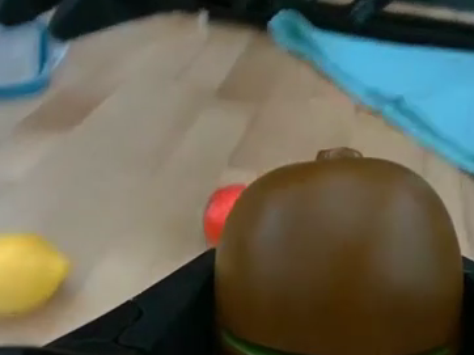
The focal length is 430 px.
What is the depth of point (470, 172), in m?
0.357
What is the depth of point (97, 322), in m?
0.068
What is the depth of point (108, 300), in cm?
24.3
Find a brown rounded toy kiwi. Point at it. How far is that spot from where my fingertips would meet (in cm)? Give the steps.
Where the fingertips would meet: at (331, 272), depth ≈ 11.0 cm
Brown rounded toy kiwi: at (337, 284), depth ≈ 7.3 cm
Forward = object depth − fingertip depth = 7.3 − 11.0 = -3.7 cm
Right of the fingertips ≈ -0.2 cm
Down from the fingertips ≈ -0.4 cm
Distance = √(forward² + right² + down²) = √((-3.7)² + (-0.2)² + (-0.4)²) = 3.7 cm
